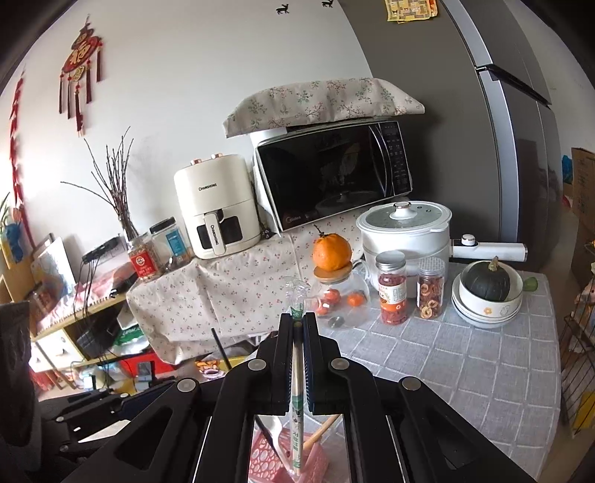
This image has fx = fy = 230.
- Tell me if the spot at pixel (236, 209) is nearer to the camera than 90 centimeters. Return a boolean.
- True
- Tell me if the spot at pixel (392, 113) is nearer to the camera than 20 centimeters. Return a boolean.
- False
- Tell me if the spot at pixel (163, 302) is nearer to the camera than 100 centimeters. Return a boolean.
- True
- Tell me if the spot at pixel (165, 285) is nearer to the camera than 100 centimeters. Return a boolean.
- True
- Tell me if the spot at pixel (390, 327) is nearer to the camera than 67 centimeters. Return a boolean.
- True
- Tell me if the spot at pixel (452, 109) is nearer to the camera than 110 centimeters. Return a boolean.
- True
